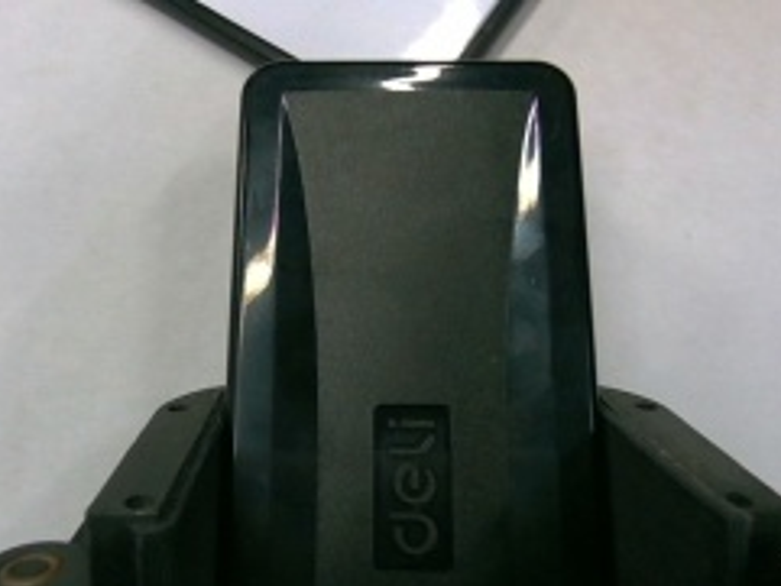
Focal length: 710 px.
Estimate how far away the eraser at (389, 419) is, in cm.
8.6
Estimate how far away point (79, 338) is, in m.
0.12
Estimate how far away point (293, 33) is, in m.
0.13
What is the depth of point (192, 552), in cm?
7.3
